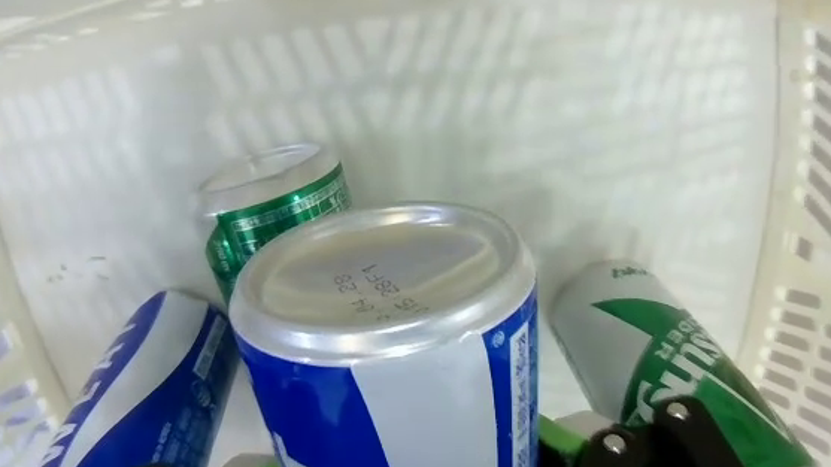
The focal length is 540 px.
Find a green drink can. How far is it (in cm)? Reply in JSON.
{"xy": [278, 188], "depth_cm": 15.7}
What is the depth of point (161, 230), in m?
0.207
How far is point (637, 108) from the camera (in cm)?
19.3
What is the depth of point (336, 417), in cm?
8.6
